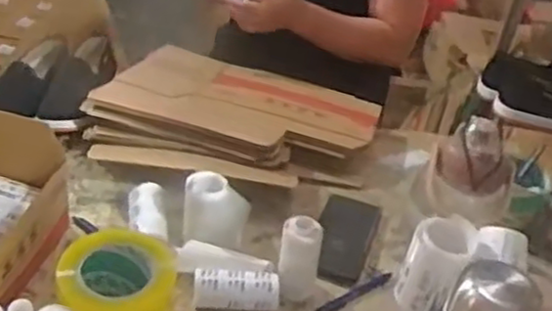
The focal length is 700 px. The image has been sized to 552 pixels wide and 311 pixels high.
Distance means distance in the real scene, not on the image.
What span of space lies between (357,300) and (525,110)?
0.663 meters

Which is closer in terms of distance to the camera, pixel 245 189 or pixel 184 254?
pixel 184 254

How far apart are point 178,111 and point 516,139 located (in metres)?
0.619

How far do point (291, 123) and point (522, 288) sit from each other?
0.648 metres

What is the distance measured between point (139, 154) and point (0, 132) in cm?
22.1

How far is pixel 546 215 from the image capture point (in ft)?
3.560

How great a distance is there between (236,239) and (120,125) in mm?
286

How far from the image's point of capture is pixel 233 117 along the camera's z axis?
116.3cm

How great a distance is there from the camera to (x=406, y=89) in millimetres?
2643

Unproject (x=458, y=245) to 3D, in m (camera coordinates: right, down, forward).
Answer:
(0.216, 0.107, 0.858)

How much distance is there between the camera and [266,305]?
2.778ft

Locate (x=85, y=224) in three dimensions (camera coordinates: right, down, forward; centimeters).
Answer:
(-26.7, 9.6, 96.7)

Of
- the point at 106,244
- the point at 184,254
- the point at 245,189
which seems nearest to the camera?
the point at 106,244

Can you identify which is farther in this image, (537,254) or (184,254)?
(537,254)

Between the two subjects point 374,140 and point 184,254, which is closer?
point 184,254

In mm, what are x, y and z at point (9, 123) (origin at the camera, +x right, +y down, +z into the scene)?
(-352, -42, 899)

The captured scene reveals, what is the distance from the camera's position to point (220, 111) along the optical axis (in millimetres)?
1169

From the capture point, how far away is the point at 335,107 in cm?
125.7

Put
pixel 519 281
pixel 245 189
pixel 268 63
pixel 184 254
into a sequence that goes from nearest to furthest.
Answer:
pixel 519 281 → pixel 184 254 → pixel 245 189 → pixel 268 63

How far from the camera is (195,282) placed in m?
0.830

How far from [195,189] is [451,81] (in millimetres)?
1716

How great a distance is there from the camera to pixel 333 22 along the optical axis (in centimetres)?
135.0

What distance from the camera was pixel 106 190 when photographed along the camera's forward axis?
1.037 m
